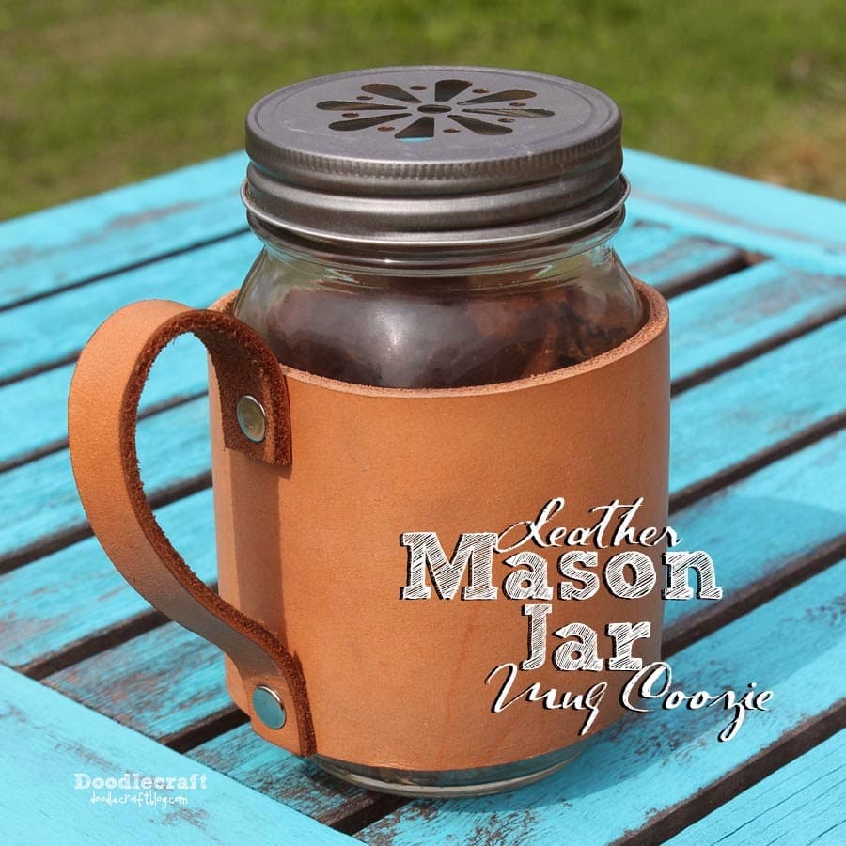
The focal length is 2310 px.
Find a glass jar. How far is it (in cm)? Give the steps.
Location: (438, 252)
Opposite edges: (427, 66), (461, 793)
Span in pixels = √((461 - 427)² + (793 - 66)²) = 728 px
Physical span ≈ 13.8 cm
Depth = focal length · physical span / span in pixels = 2310 · 13.8 / 728 = 43.8 cm
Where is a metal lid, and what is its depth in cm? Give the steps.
Location: (433, 156)
Opposite edges: (250, 156), (619, 153)
Span in pixels = √((619 - 250)² + (156 - 153)²) = 369 px
Physical span ≈ 6.9 cm
Depth = focal length · physical span / span in pixels = 2310 · 6.9 / 369 = 43.2 cm
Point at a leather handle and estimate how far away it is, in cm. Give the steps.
Location: (128, 499)
Opposite edges: (128, 307), (263, 736)
Span in pixels = √((263 - 128)² + (736 - 307)²) = 450 px
Physical span ≈ 8.4 cm
Depth = focal length · physical span / span in pixels = 2310 · 8.4 / 450 = 43.1 cm
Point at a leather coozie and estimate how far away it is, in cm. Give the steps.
Location: (360, 518)
Opposite edges: (73, 471), (656, 588)
Span in pixels = √((656 - 73)² + (588 - 471)²) = 595 px
Physical span ≈ 11.5 cm
Depth = focal length · physical span / span in pixels = 2310 · 11.5 / 595 = 44.6 cm
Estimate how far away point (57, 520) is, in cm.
58.5
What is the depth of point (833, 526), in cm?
57.1
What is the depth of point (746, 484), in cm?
59.5
